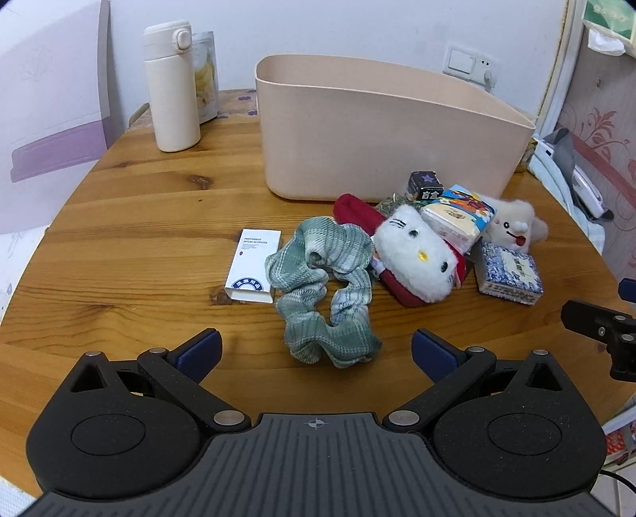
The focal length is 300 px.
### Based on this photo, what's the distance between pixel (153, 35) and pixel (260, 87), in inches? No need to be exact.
about 8 in

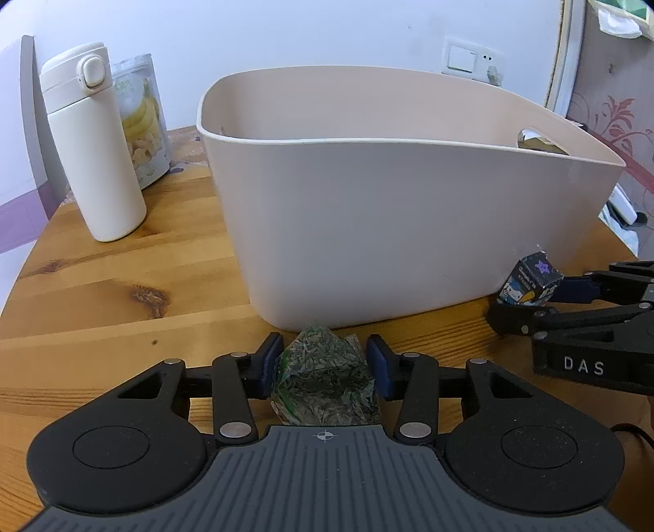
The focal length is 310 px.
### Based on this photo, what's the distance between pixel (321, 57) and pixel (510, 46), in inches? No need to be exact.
about 18 in

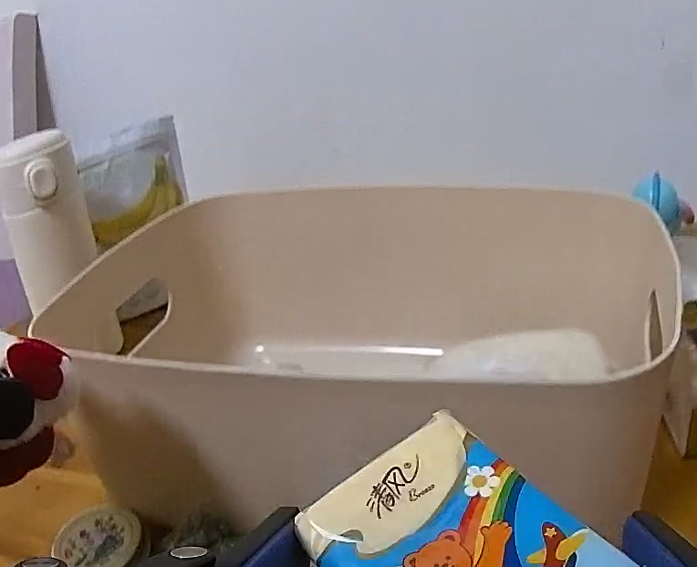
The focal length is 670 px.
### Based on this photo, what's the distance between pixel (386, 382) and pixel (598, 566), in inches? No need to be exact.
about 5 in

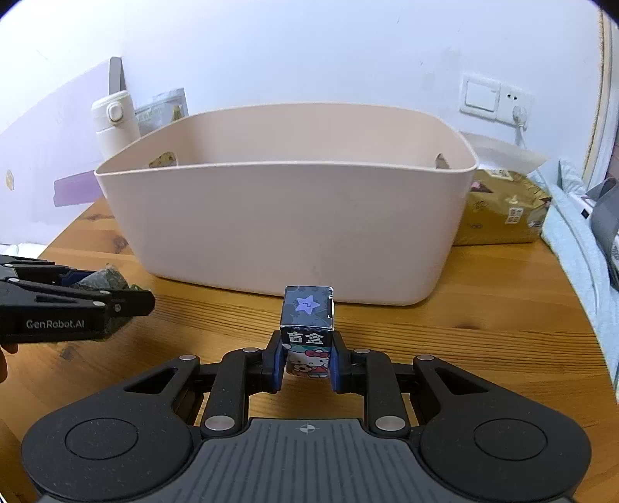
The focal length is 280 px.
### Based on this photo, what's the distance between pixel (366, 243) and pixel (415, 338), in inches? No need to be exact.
about 3 in

